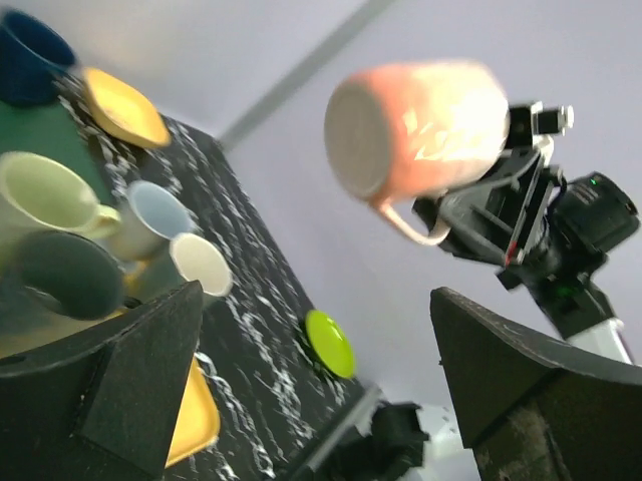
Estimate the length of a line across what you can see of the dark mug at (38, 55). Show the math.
Actual span ≈ 10.8 cm
Edges: (38, 20), (38, 104)
Span in the image = 104 − 20 = 84 px
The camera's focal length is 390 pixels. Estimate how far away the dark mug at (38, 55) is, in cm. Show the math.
Depth = focal length × actual span / span in the image = 390 × 10.8 / 84 = 50.1 cm
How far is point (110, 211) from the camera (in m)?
0.412
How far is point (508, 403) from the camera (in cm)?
9.0
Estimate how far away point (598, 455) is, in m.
0.064
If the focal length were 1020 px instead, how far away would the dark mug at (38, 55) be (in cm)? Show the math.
Depth = focal length × actual span / span in the image = 1020 × 10.8 / 84 = 131.1 cm
